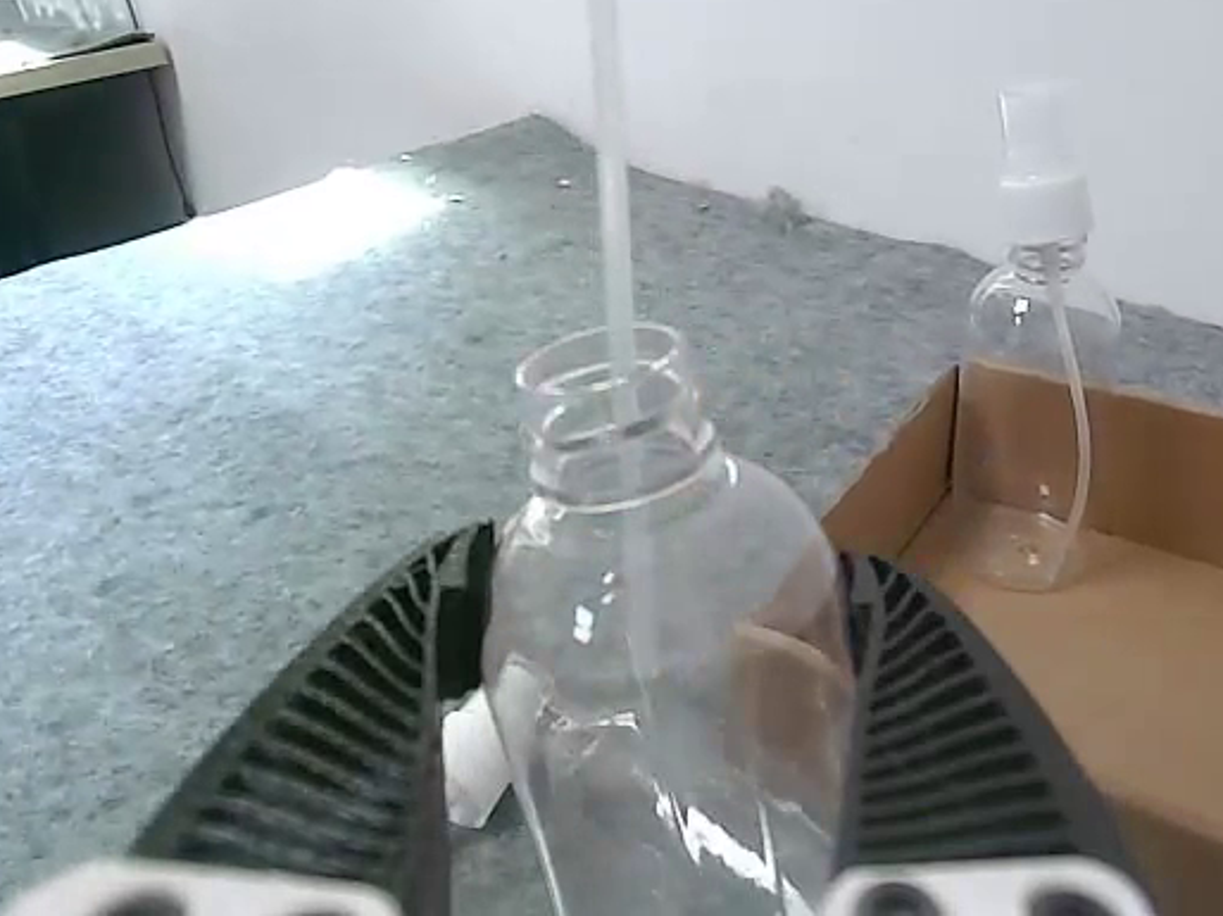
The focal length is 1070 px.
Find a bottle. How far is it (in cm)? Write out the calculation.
Position in the image: (665, 643)
Opposite edges: (491, 620), (843, 620)
Size in the image = 843 - 491 = 352 px
Actual size ~ 3.8 cm
Distance = focal length * actual size / size in the image = 1070 * 3.8 / 352 = 11.6 cm
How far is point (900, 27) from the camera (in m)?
0.506
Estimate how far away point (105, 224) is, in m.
1.259
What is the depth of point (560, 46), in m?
0.690
